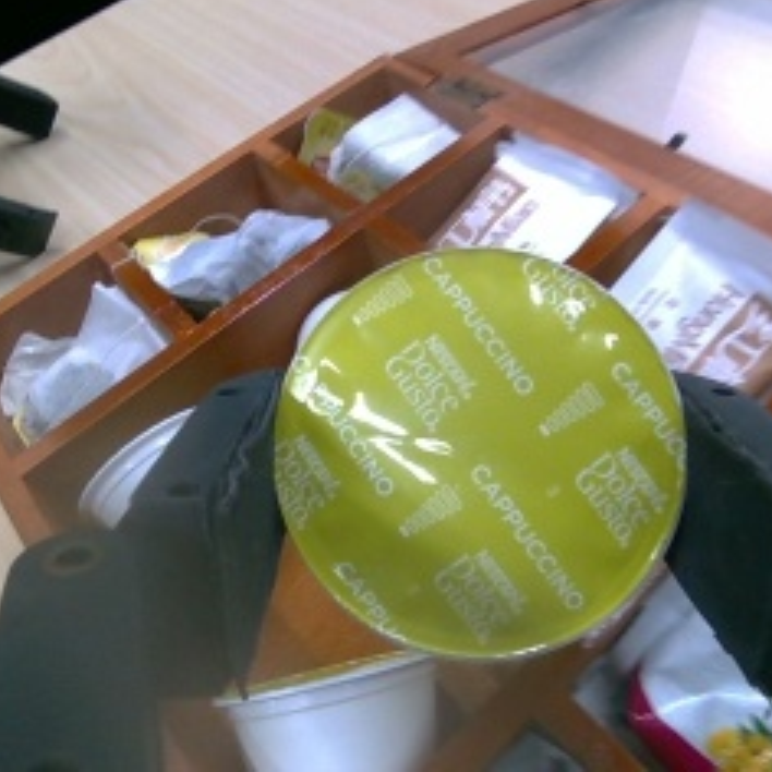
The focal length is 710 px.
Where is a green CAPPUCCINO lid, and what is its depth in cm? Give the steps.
Pixel: (479, 423)
Opposite edges: (276, 453), (682, 453)
Span in the image = 682 - 276 = 406 px
Physical span ~ 4.9 cm
Depth = focal length * physical span / span in the image = 710 * 4.9 / 406 = 8.6 cm
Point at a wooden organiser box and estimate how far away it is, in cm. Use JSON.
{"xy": [505, 698], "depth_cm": 13.5}
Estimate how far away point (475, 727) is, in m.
0.133
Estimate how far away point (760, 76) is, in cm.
30.2
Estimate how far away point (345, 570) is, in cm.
8.4
